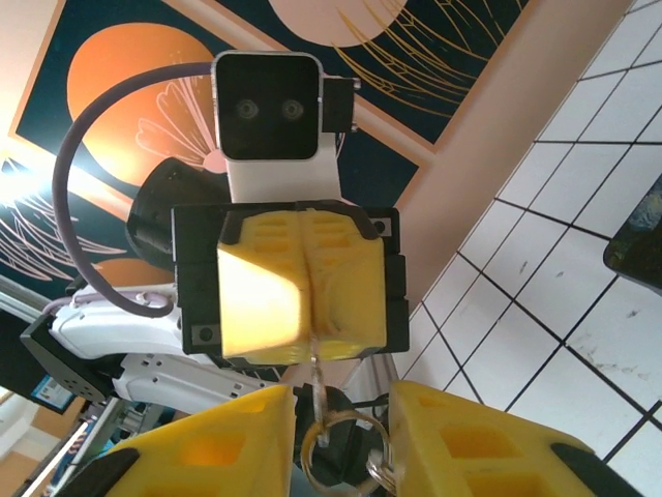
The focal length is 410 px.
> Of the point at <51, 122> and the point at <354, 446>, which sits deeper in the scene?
The point at <51, 122>, I'd say.
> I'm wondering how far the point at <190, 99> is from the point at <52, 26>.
Approximately 23.8 cm.
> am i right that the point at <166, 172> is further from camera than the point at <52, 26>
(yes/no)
no
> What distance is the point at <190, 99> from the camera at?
It's 66.6 cm away.
